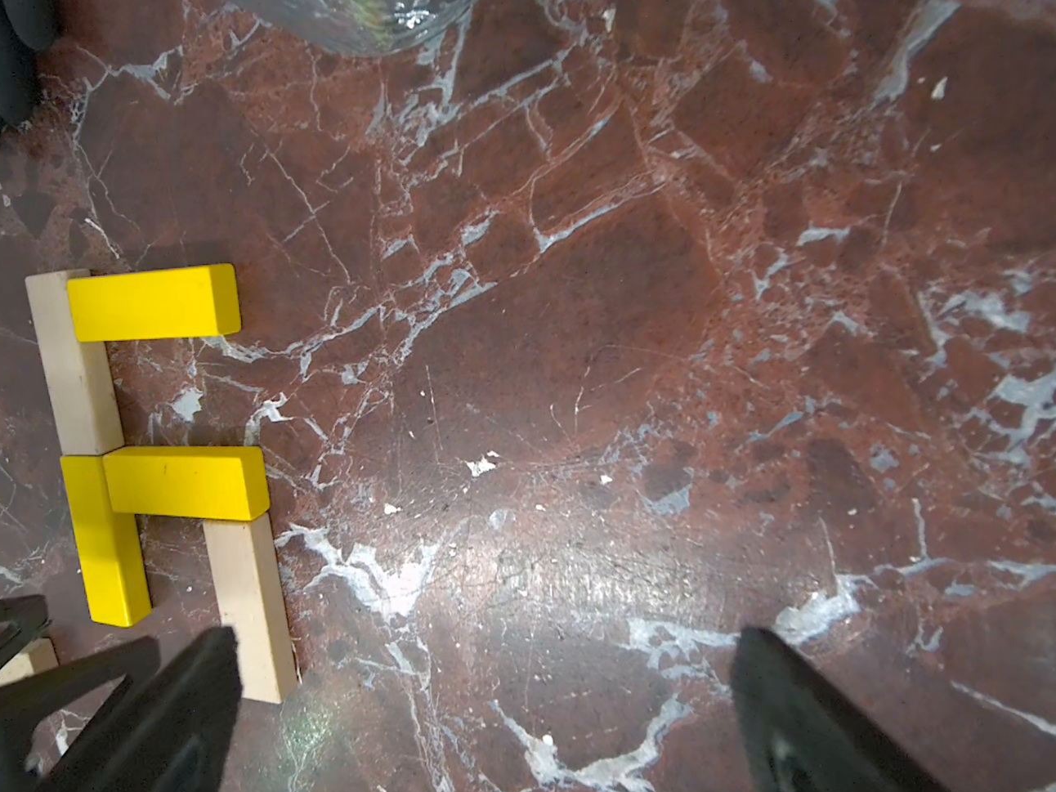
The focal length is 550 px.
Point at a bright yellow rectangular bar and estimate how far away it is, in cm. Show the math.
Location: (105, 531)
Edge pixels: (91, 456), (123, 626)
Span in pixels = sqrt((123 - 91)^2 + (626 - 456)^2) = 173 px
Physical span ≈ 9.0 cm
Distance from the camera = focal length * physical span / span in pixels = 550 * 9.0 / 173 = 28.6 cm
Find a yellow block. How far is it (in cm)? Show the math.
Location: (170, 303)
Edge pixels: (150, 272), (157, 337)
Span in pixels = sqrt((157 - 150)^2 + (337 - 272)^2) = 65 px
Physical span ≈ 2.9 cm
Distance from the camera = focal length * physical span / span in pixels = 550 * 2.9 / 65 = 24.5 cm
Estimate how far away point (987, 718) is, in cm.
19.1
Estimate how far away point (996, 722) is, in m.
0.19
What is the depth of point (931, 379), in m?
0.18
